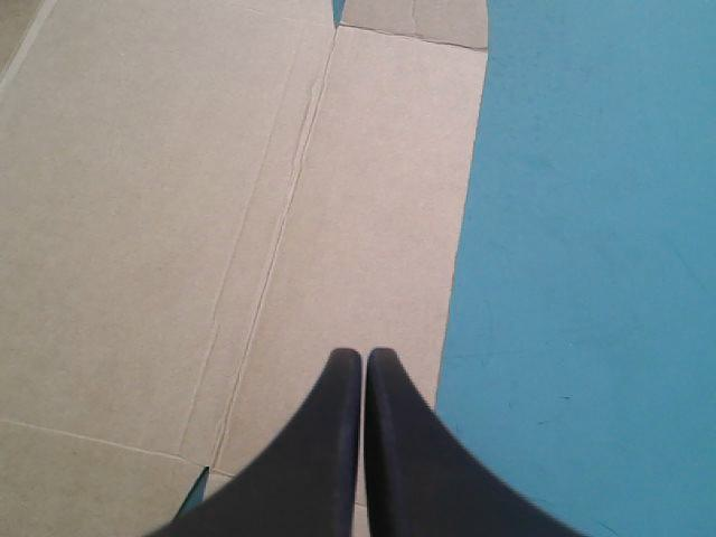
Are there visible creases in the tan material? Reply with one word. Yes
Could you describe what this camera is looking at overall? The view looks down on a large piece of flattened tan cardboard with fold lines and flaps, lying on a blue-green surface. Two dark, tapered gripper fingers reach in from the bottom edge with their tips close together. Nothing is held between them.
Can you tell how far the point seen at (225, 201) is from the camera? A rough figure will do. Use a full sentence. The camera is separated from the point seen at (225, 201) by 12 inches.
